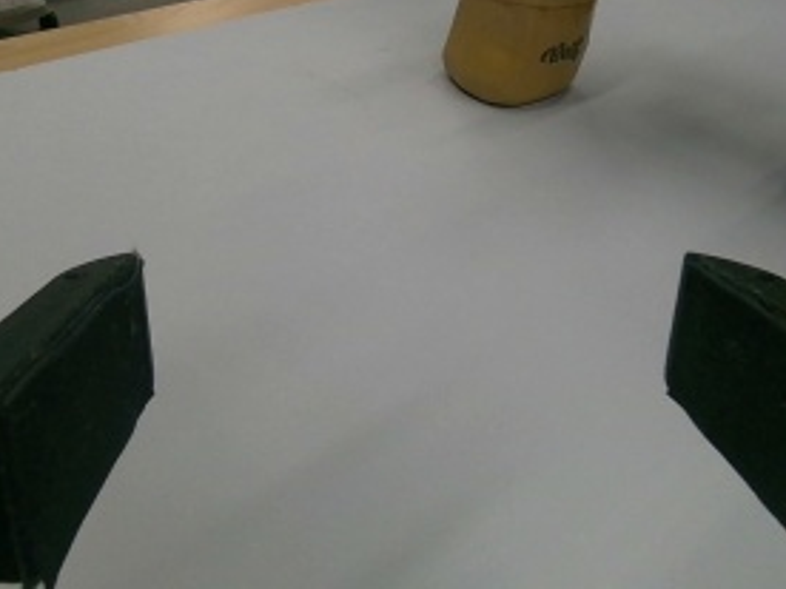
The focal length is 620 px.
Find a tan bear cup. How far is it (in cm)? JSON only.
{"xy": [522, 15], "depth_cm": 33.2}
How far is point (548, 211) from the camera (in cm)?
29.7
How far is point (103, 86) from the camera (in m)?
0.37
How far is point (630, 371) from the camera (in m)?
0.23
